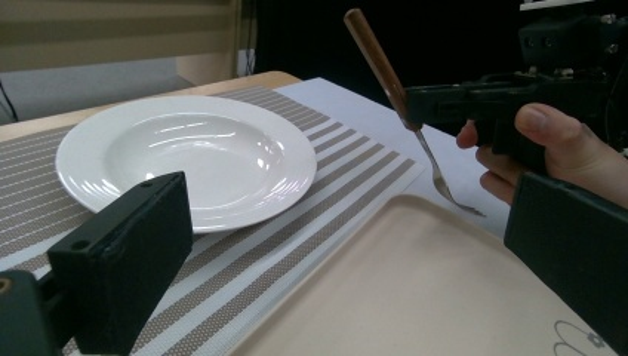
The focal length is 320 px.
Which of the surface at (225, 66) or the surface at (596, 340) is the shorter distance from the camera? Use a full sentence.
Checking the surface at (225, 66) against the surface at (596, 340), the one with less depth is the surface at (596, 340).
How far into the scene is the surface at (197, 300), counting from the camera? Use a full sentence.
The distance between the lens and the surface at (197, 300) is 0.210m.
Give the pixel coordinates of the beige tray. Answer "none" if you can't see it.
(415, 289)
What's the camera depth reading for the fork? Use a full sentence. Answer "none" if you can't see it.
The camera sees the fork at a depth of 0.241m.
